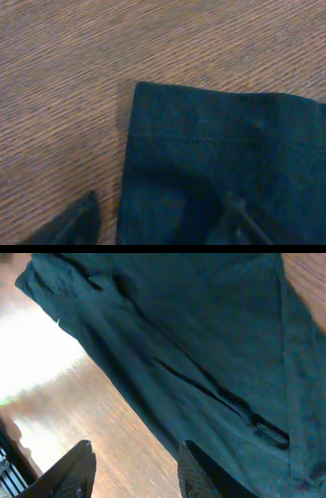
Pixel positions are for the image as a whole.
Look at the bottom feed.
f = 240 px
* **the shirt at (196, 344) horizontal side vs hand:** Right
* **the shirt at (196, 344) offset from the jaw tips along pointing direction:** 0.210 metres
